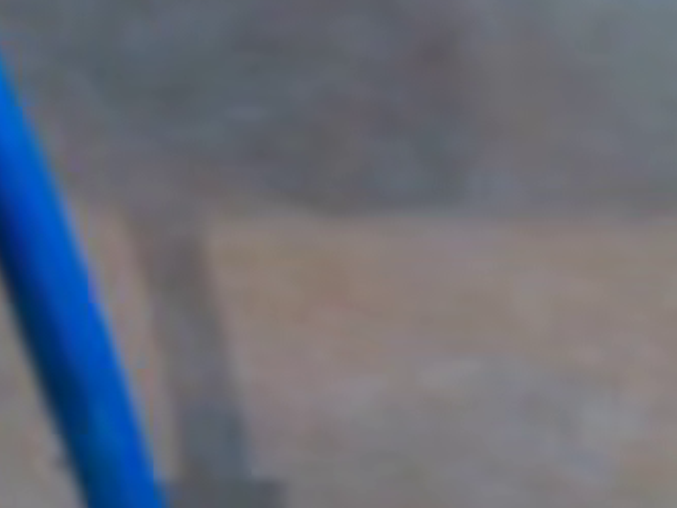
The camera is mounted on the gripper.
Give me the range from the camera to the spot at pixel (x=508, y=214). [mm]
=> Roughly 172 millimeters
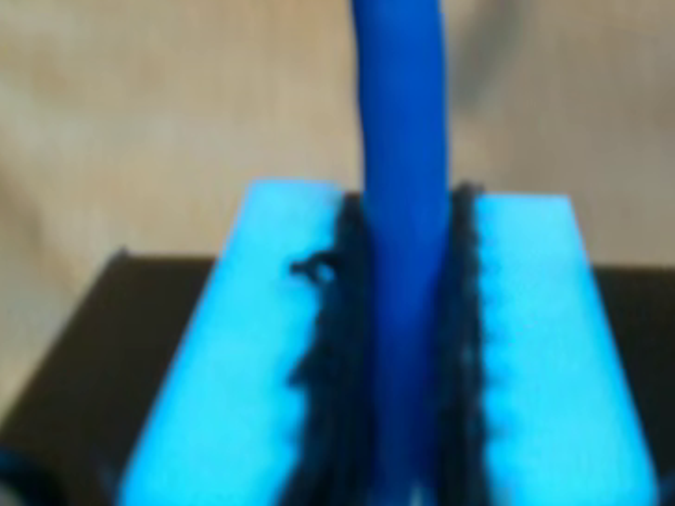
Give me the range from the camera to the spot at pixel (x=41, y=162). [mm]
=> Roughly 407 millimeters
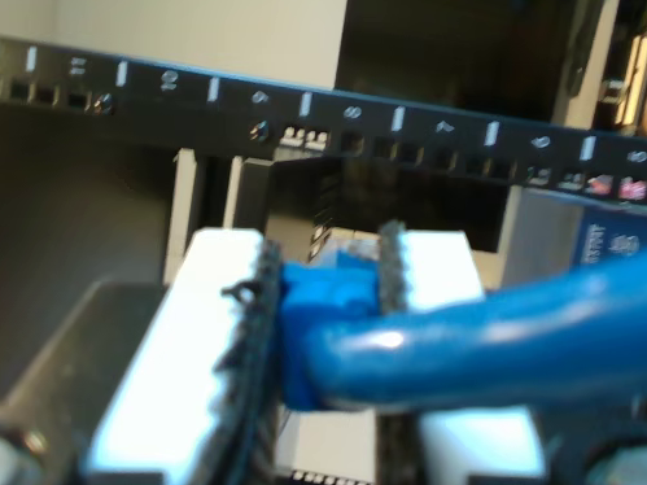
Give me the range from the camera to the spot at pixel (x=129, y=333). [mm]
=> Roughly 78 millimeters
